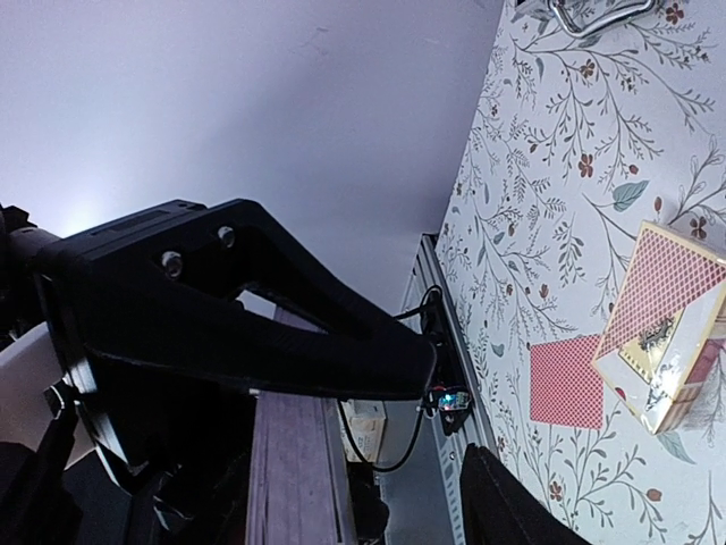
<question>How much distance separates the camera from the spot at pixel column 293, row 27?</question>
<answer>418 millimetres</answer>
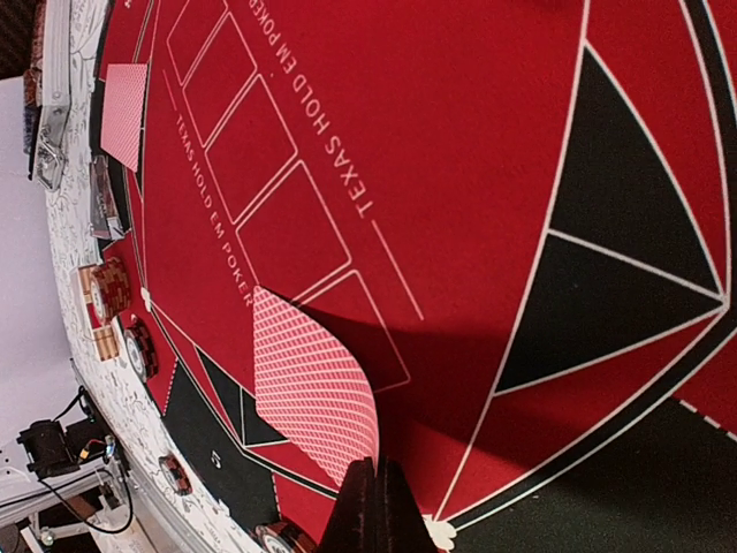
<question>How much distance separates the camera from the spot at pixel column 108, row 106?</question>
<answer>215 millimetres</answer>
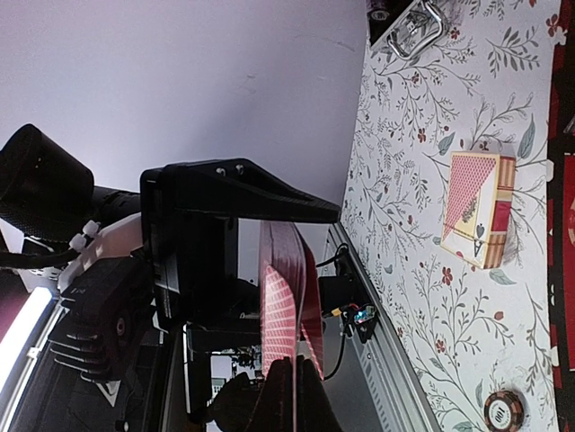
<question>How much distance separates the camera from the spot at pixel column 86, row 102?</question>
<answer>515 millimetres</answer>
